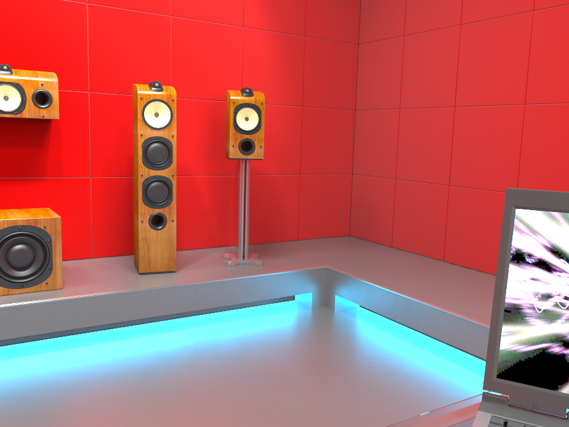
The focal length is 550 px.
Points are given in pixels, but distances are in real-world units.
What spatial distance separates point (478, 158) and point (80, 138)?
2.38m

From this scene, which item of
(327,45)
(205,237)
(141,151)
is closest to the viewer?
(141,151)

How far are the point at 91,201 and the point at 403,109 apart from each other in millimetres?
2166

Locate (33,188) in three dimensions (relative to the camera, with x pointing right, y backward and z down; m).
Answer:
(-1.43, -3.15, -0.14)

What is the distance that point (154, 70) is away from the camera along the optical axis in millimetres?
3418

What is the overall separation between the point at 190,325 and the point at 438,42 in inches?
92.4

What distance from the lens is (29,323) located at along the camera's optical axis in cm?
249

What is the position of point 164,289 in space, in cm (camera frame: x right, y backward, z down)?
(-61, -281, 39)

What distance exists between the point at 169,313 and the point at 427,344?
1.34m

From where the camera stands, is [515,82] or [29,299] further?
[515,82]

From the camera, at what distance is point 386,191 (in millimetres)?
4017

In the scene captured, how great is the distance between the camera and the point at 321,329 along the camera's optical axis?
2964mm

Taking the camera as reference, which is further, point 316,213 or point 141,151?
point 316,213

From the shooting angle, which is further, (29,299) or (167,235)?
(167,235)

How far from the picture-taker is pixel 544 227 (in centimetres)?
68

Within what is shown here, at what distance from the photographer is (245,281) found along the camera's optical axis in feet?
10.0

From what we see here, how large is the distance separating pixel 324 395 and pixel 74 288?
1369mm

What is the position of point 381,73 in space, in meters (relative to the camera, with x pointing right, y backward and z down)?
(0.71, -4.00, -1.03)

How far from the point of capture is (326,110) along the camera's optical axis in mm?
4130

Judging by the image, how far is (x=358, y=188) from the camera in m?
4.30

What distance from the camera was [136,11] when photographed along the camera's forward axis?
3313mm

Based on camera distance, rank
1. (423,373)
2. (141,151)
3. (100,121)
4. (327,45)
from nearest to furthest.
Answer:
(423,373) → (141,151) → (100,121) → (327,45)

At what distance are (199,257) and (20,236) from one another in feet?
3.77
